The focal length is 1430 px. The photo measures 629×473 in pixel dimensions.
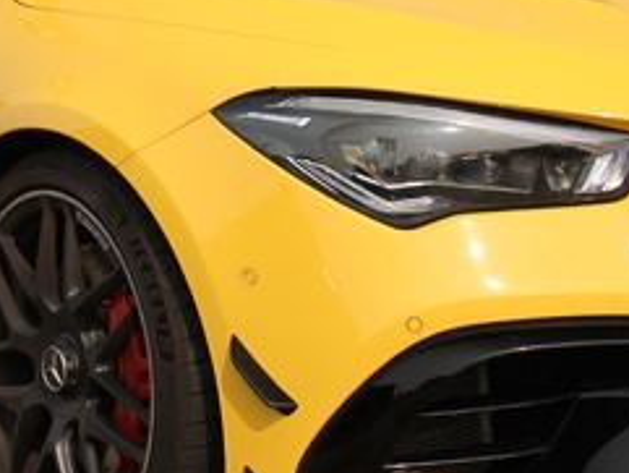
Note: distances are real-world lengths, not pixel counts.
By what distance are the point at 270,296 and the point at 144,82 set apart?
0.54 m

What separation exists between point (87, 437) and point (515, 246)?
1.03 metres

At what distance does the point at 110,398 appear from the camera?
2.84 meters

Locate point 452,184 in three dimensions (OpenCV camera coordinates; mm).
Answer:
(225, -85, 2328)

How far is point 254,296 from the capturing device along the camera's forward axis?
242cm

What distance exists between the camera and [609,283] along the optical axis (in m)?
2.32

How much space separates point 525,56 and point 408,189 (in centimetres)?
35

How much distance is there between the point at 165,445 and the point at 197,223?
0.42m

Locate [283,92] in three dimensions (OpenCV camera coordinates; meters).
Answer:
(-0.05, -0.25, 2.46)

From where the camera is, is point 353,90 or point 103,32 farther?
point 103,32

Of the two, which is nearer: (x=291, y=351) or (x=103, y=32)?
(x=291, y=351)

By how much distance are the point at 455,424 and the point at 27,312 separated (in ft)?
3.43

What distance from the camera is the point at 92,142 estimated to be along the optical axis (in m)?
2.71

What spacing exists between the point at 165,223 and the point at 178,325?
0.60ft

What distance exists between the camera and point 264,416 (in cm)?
243

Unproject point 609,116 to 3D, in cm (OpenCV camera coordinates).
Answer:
(49, -20, 238)

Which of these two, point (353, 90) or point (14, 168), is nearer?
point (353, 90)

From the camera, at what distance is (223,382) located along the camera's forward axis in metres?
2.49

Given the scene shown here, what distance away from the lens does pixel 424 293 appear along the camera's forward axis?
2.26 meters

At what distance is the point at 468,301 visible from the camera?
225 centimetres

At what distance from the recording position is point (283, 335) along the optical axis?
2.38 metres
